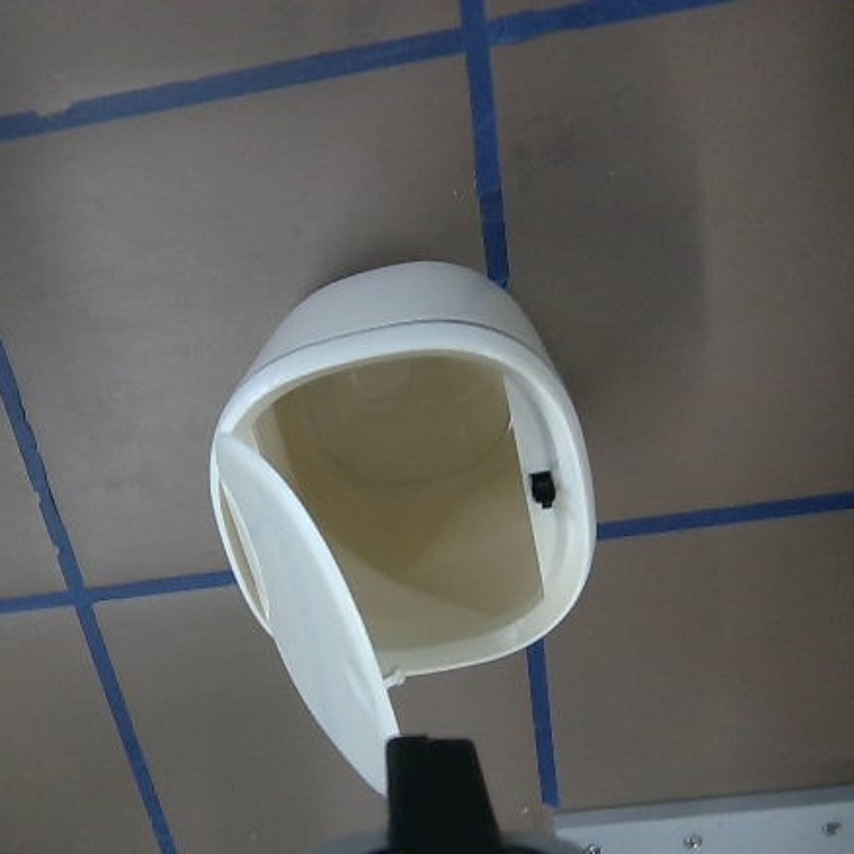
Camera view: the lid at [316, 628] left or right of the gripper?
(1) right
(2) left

2

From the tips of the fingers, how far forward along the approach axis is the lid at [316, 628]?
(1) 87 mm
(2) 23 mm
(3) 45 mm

1

